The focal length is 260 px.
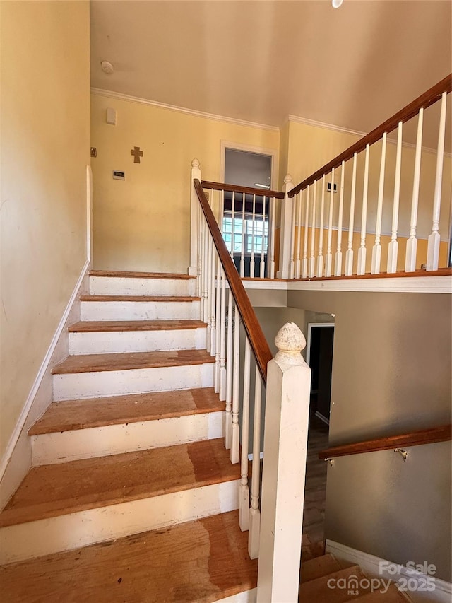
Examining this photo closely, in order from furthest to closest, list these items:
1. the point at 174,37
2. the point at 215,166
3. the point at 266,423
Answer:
1. the point at 215,166
2. the point at 174,37
3. the point at 266,423

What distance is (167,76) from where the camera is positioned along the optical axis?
2.83 m

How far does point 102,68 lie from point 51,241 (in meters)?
2.55

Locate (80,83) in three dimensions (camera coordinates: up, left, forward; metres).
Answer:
(1.48, 0.99, 1.75)

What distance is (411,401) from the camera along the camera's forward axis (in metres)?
1.49

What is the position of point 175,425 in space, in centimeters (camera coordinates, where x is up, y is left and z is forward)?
(-62, 25, 129)

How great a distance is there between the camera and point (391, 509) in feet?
5.29

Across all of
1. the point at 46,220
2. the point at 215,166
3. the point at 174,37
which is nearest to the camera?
the point at 46,220

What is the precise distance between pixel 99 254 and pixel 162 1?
7.95 feet

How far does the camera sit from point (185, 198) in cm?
350

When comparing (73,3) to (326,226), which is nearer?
(73,3)

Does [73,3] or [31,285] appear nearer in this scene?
[31,285]

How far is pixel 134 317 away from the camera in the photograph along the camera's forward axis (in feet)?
6.16

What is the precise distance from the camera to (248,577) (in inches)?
35.4

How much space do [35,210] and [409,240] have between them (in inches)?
76.5

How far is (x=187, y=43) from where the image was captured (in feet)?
8.02

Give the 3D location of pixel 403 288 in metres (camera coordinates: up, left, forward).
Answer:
(0.08, -1.02, 1.47)

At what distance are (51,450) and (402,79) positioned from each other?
4.42m

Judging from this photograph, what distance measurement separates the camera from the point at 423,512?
146 centimetres

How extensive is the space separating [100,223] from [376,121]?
3.93 meters

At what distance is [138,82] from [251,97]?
131 centimetres

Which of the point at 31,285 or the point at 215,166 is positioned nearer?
the point at 31,285

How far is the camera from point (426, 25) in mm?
2240
